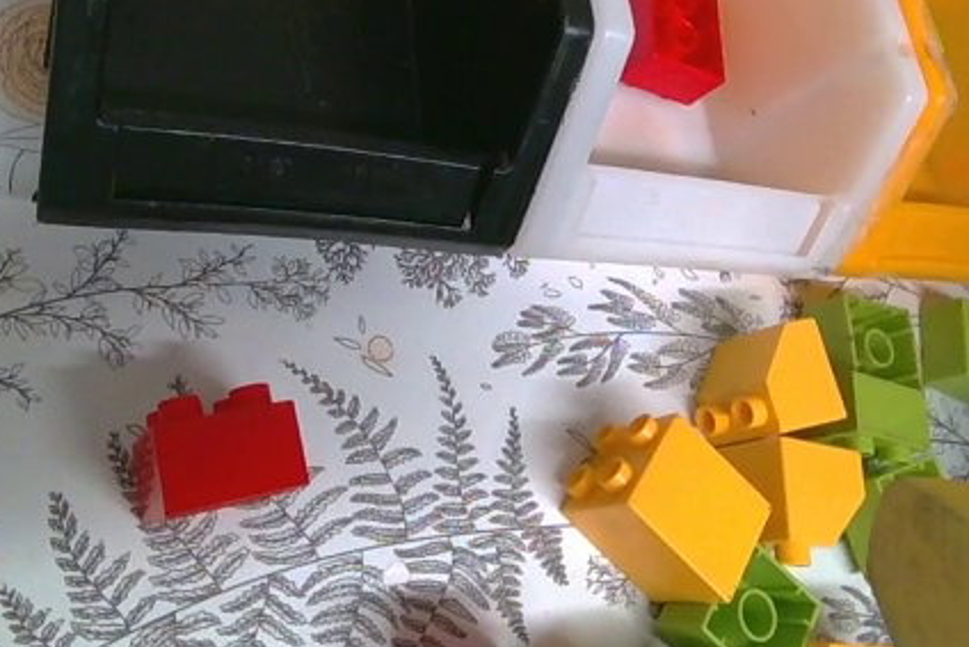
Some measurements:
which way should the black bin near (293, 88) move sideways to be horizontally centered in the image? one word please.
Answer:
Right
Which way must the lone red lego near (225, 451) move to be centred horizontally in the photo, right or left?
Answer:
Right
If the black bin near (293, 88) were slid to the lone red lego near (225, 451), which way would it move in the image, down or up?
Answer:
Down
